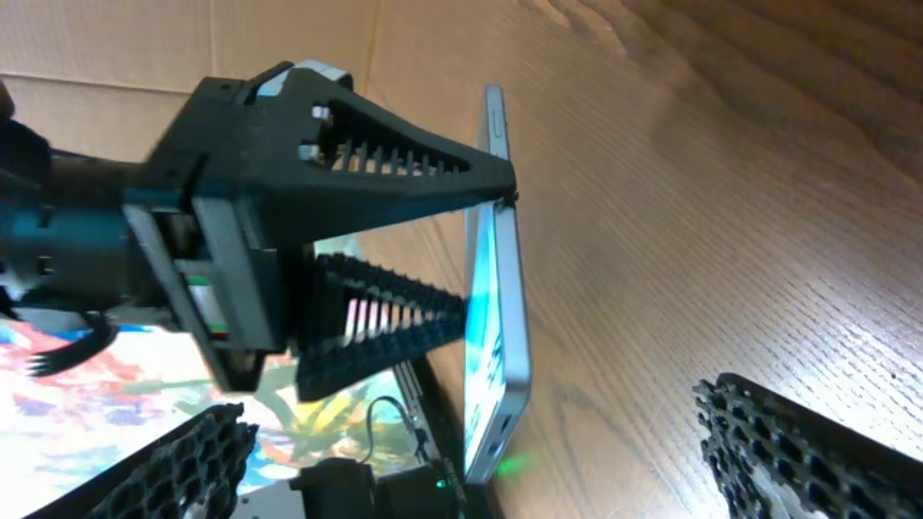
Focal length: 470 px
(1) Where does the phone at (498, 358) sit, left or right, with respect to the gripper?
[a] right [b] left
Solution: a
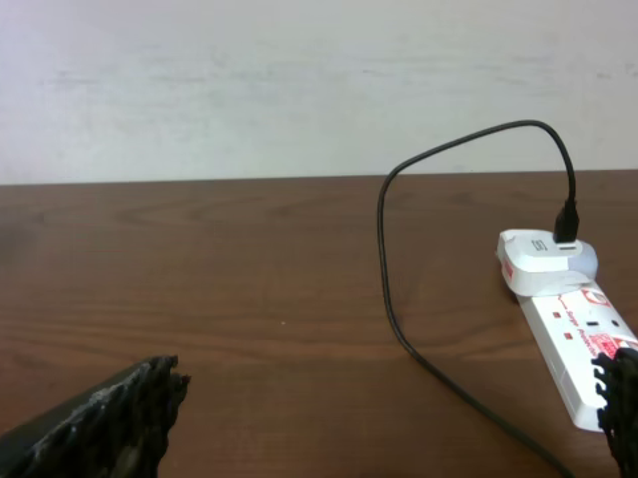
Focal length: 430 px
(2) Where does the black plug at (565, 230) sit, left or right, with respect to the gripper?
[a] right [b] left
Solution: a
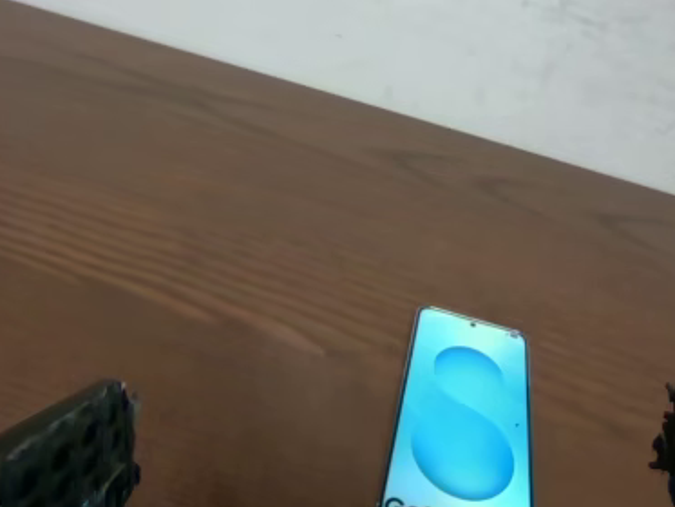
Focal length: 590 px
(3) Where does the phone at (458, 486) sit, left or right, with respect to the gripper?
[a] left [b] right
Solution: b
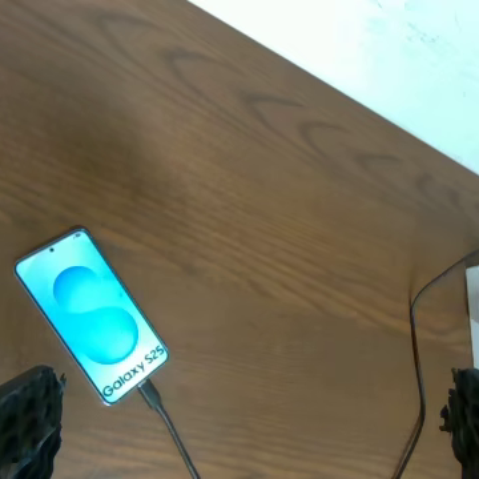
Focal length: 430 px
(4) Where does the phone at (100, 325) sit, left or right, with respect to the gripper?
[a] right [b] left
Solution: b
